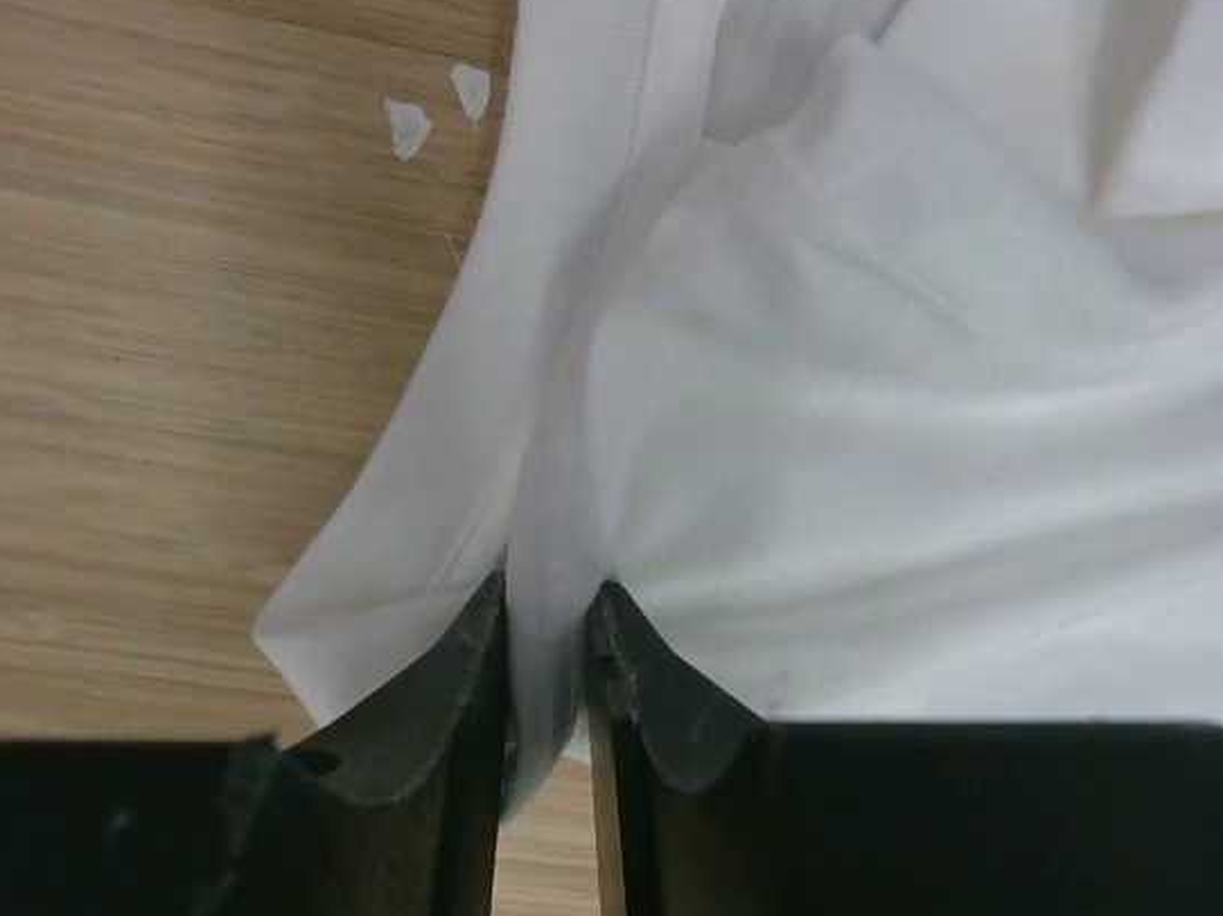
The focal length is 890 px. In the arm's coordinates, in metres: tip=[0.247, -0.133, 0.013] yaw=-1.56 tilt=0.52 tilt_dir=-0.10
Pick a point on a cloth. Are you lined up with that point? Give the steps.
Cloth: pixel (865, 332)
Where the gripper would land: (553, 603)
Offset right in the picture ~ 0.047 m
Offset up in the picture ~ 0.045 m
Picture right, in the arm's axes = (cos(yaw), sin(yaw)) = (cos(-1.56), sin(-1.56)) = (0.011, -1.000)
Picture up, in the arm's axes = (-sin(yaw), cos(yaw)) = (1.000, 0.011)
Move = offset right * picture right + offset up * picture up = 0.047 * (0.011, -1.000) + 0.045 * (1.000, 0.011) = (0.046, -0.047) m
Target = tip + move = (0.247, -0.133) + (0.046, -0.047) = (0.293, -0.180) m
Length of the move = sqrt(0.046**2 + (-0.047)**2) = 0.066 m
Lined up (within 0.02 m)? 0.066 >= 0.02, so no
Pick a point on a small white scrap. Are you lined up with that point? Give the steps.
Small white scrap: pixel (407, 118)
Where the gripper would land: (553, 603)
Offset right in the picture ~ -0.020 m
Offset up in the picture ~ 0.075 m
Picture right, in the arm's axes = (cos(yaw), sin(yaw)) = (cos(-1.56), sin(-1.56)) = (0.011, -1.000)
Picture up, in the arm's axes = (-sin(yaw), cos(yaw)) = (1.000, 0.011)
Move = offset right * picture right + offset up * picture up = -0.020 * (0.011, -1.000) + 0.075 * (1.000, 0.011) = (0.075, 0.021) m
Target = tip + move = (0.247, -0.133) + (0.075, 0.021) = (0.322, -0.112) m
Length of the move = sqrt(0.075**2 + 0.021**2) = 0.078 m
Lined up (within 0.02 m)? 0.078 >= 0.02, so no
